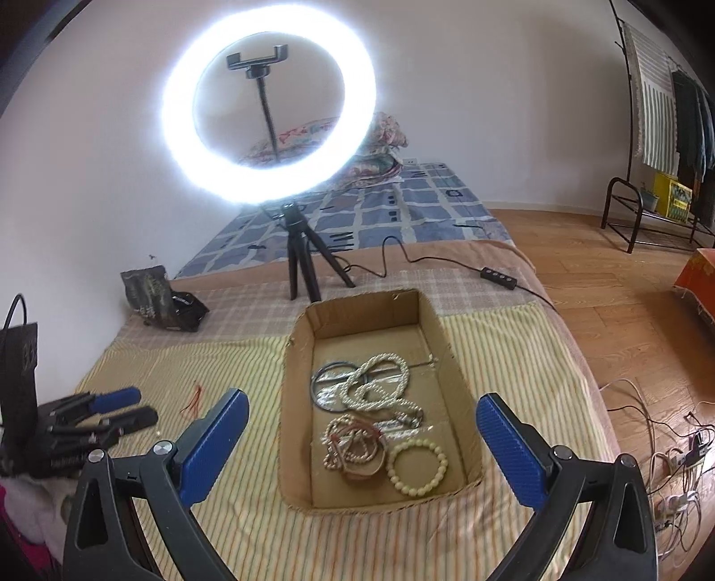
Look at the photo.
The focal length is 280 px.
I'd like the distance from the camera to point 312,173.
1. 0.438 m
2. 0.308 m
2. 0.308 m
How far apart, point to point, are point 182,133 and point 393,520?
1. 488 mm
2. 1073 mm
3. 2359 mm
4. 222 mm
1. 488 mm
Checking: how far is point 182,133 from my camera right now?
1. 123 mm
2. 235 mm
2. 235 mm
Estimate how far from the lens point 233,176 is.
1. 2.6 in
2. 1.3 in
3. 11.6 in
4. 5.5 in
3. 11.6 in
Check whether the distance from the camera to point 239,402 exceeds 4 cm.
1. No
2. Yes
2. Yes
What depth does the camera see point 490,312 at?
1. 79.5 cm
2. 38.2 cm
2. 38.2 cm
